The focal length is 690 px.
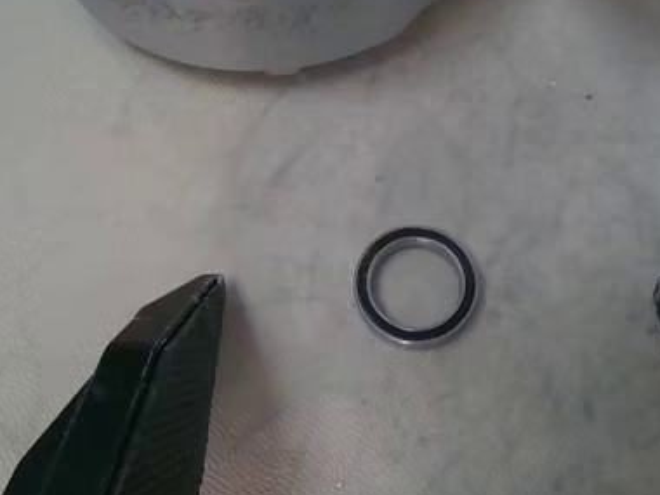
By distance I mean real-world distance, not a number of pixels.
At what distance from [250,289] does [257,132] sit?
28 millimetres

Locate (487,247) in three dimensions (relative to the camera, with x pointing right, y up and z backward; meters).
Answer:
(0.025, 0.000, -0.108)

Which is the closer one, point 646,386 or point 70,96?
point 646,386

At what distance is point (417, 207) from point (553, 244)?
22 mm

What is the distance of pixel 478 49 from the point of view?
0.403 ft

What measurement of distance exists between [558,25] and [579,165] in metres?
0.03

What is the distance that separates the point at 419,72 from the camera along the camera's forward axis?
12.1 centimetres

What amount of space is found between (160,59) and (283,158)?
0.03 m

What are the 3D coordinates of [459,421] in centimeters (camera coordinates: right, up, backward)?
(1.8, -2.5, -9.9)

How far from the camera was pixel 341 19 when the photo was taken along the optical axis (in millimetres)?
113

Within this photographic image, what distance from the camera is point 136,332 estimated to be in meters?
0.08

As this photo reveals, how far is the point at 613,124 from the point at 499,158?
0.072 ft

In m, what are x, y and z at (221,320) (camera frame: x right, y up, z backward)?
(-0.016, -0.010, -0.101)

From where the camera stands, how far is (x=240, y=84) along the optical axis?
12.3cm

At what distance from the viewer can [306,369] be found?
0.338 feet

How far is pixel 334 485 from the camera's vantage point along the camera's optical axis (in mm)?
97

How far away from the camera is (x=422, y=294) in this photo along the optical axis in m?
0.10

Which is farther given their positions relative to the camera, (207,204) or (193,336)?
(207,204)

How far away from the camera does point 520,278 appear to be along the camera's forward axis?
106mm
